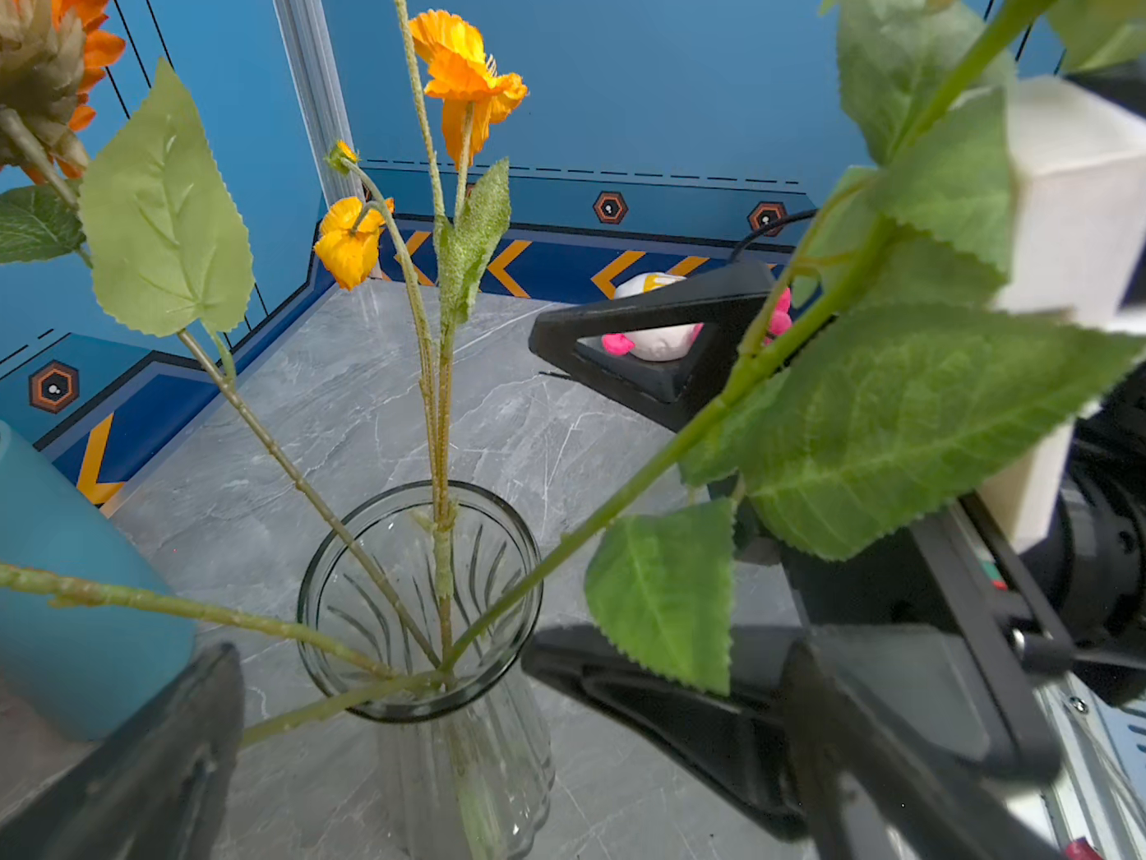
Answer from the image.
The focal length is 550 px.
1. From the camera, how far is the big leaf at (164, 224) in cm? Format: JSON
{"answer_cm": 21.0}
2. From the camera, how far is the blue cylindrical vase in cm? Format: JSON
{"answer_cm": 34.9}
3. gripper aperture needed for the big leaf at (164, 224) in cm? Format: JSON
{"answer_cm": 5.5}
